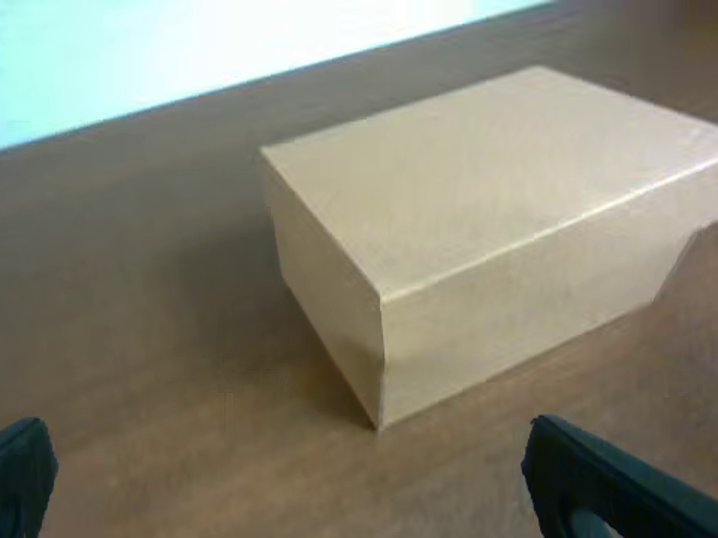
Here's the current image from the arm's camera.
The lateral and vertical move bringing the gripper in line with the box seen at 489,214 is 8.5cm to the right and 0.2cm up.
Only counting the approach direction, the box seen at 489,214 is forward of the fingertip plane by 12.8cm.
